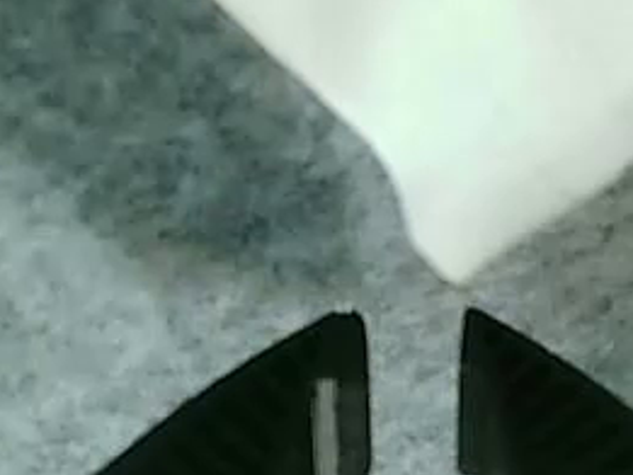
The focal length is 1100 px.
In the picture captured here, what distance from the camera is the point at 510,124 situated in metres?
0.107

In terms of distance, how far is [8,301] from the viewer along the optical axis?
11.3 centimetres

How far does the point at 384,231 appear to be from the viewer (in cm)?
11.9

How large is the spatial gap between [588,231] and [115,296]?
0.174 feet

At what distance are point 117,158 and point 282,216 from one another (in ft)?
0.062

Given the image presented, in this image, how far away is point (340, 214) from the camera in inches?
4.55

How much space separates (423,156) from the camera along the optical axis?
111 millimetres

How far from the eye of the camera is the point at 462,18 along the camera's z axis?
0.317 feet

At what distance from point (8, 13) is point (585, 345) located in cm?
8.5

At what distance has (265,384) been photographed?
0.365ft

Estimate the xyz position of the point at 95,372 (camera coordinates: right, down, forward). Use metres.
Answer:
(-0.024, 0.014, 0.124)

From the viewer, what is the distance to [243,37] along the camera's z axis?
95 millimetres

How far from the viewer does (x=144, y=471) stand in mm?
100

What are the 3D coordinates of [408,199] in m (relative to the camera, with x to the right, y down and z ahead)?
(0.010, -0.004, 0.116)

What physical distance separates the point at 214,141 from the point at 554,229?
42 millimetres

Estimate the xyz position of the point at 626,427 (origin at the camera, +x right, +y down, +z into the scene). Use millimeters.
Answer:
(29, 18, 102)
